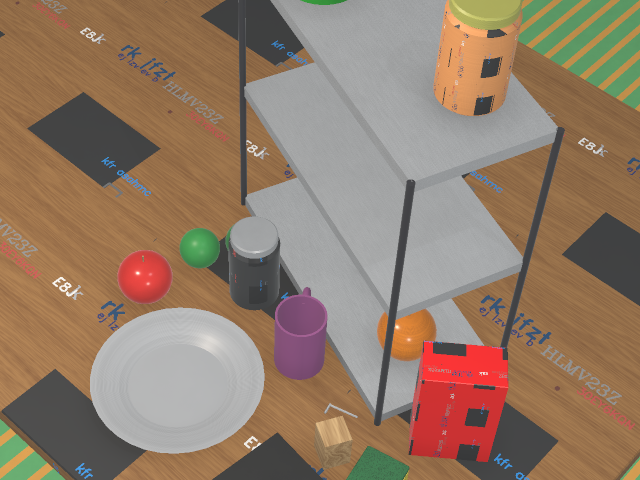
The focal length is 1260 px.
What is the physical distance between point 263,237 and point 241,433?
0.838 ft

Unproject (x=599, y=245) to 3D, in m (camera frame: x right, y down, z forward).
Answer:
(0.407, 0.008, 1.840)

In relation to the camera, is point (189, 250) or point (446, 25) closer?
point (446, 25)

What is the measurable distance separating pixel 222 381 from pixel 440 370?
32.4 cm

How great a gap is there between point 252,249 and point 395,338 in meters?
0.218

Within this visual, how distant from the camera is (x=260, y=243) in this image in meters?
1.651

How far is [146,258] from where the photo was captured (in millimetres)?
1704

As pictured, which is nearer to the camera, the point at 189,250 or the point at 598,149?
the point at 189,250

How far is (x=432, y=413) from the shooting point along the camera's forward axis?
1.525 m

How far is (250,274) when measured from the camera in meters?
1.672

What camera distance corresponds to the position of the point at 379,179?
1.582 metres

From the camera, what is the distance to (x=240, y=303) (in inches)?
68.09

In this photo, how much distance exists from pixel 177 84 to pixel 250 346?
1.762 feet

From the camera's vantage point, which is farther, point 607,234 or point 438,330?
point 607,234

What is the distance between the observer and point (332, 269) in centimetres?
177.0

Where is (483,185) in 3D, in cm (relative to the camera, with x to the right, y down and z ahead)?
(24.7, -8.2, 190.7)

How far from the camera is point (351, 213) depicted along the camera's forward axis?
5.066 feet
